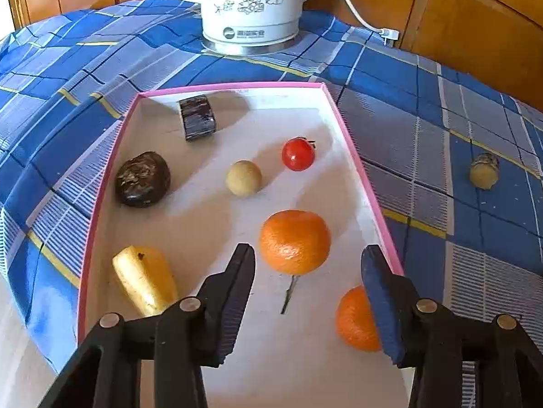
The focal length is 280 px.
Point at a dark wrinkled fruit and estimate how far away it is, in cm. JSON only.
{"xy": [143, 178], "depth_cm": 17.3}
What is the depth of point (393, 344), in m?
0.067
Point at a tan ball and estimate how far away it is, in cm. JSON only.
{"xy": [244, 181], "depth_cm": 18.9}
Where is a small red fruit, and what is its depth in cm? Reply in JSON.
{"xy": [297, 154], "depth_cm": 21.1}
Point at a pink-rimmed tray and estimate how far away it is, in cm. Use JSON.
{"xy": [292, 389], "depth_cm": 12.3}
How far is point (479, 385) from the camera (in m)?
0.049
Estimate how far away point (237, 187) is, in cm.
18.9
